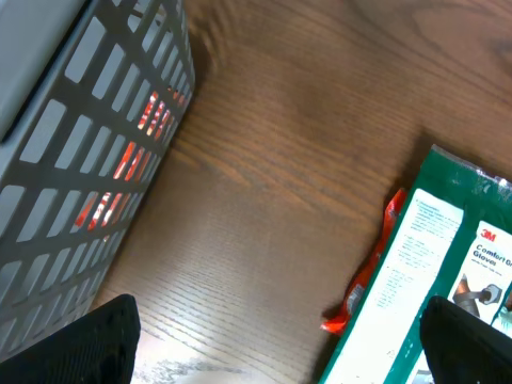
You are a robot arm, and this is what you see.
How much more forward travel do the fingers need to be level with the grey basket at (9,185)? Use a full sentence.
The gripper's remaining advance to be level with the grey basket at (9,185) is 4.3 cm.
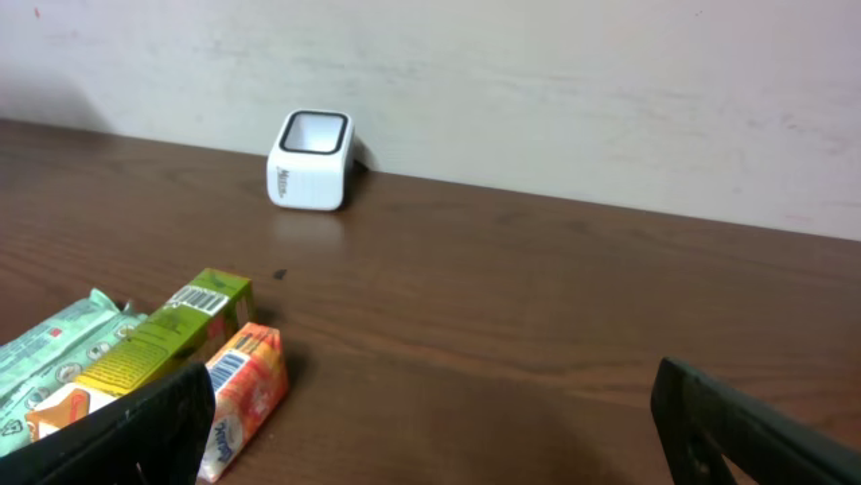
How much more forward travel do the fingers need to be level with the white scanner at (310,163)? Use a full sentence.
The gripper's remaining advance to be level with the white scanner at (310,163) is 40.2 cm.
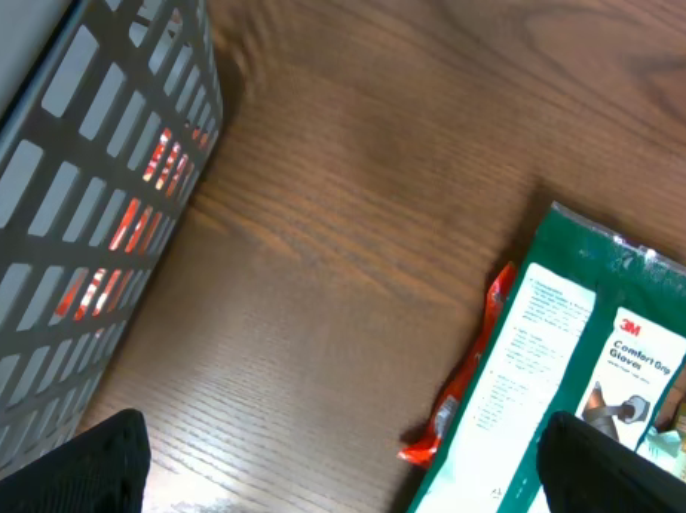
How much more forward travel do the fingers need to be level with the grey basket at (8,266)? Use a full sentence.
The gripper's remaining advance to be level with the grey basket at (8,266) is 6.1 cm.
